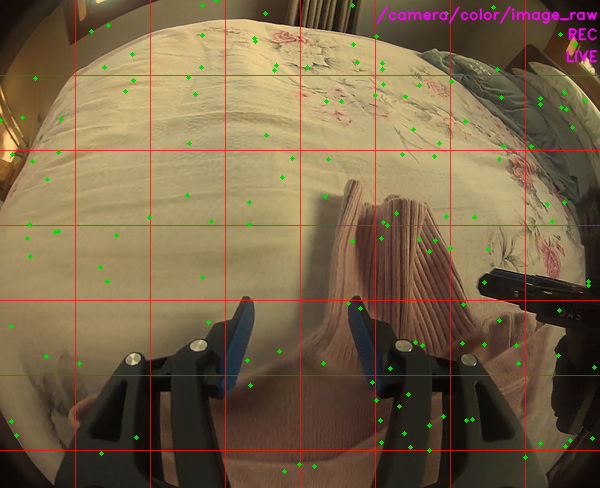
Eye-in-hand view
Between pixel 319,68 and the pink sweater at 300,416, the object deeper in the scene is pixel 319,68.
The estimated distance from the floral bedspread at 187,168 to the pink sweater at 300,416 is 20.6 cm.
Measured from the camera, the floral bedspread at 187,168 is 17.4 cm away.
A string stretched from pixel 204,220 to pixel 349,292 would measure 11.4 cm.
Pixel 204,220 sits 15.7 cm from the camera.
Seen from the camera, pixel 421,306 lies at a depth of 15.9 cm.
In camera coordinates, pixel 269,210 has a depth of 17.0 cm.
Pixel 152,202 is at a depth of 15.5 cm.
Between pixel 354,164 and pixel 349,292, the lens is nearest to pixel 349,292.
